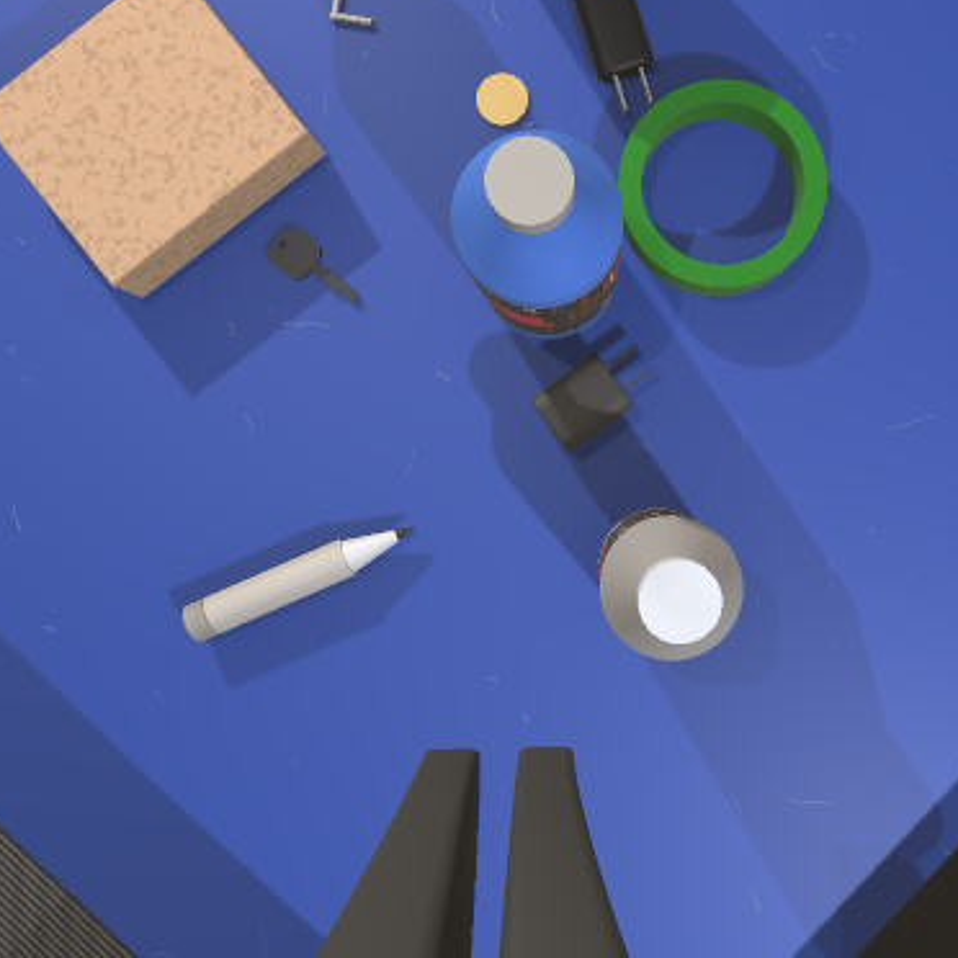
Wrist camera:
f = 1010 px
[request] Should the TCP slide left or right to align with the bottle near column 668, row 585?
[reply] right
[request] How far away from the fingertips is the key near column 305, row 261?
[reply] 41.0 cm
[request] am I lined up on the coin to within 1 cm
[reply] no
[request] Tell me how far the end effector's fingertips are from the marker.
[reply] 37.5 cm
